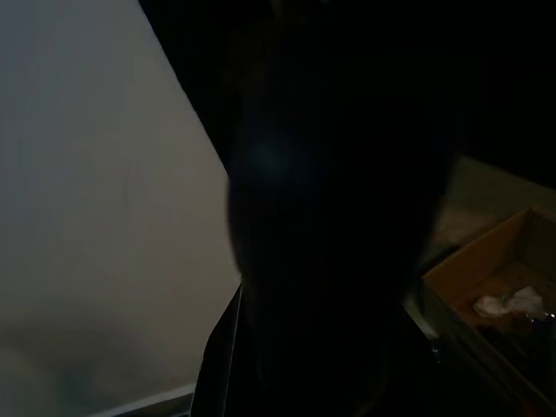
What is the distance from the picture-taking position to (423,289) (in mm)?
701

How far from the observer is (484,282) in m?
0.79

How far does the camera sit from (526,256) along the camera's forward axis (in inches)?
31.04

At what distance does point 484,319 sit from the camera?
72.6 cm

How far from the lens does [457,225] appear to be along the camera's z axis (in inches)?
34.58

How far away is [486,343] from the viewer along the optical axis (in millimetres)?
597

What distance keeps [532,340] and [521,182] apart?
1.443ft

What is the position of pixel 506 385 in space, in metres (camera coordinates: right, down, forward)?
(0.387, 0.311, 0.589)

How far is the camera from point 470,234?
86.1 centimetres

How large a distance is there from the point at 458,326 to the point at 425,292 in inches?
3.25

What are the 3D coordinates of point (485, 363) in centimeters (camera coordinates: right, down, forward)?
(37.4, 29.1, 62.3)

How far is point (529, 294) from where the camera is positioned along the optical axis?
731 millimetres

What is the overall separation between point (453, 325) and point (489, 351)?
0.08 m

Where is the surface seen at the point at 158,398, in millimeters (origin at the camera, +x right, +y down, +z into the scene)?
(-242, 404, 714)

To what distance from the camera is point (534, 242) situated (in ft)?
2.49
